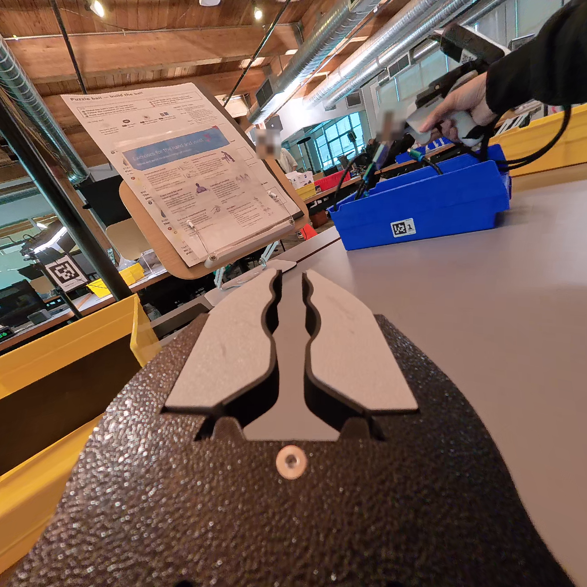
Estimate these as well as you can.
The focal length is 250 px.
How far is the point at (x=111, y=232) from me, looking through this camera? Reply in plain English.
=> The point at (x=111, y=232) sits 1.43 m from the camera.
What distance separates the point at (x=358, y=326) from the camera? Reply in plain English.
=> From where the picture was taken, the point at (x=358, y=326) is about 0.09 m away.
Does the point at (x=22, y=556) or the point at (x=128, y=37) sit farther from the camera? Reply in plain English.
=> Comparing the point at (x=22, y=556) with the point at (x=128, y=37), the object at greater depth is the point at (x=128, y=37).
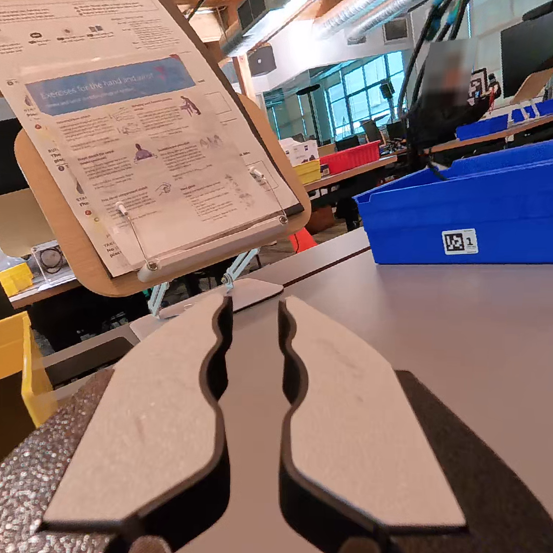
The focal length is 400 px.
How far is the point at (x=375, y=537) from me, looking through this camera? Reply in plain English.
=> The point at (x=375, y=537) sits 0.06 m from the camera.
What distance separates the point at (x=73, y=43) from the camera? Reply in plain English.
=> From where the picture was taken, the point at (x=73, y=43) is about 0.57 m away.
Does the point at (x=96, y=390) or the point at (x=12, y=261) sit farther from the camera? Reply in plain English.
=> Comparing the point at (x=96, y=390) with the point at (x=12, y=261), the object at greater depth is the point at (x=12, y=261).
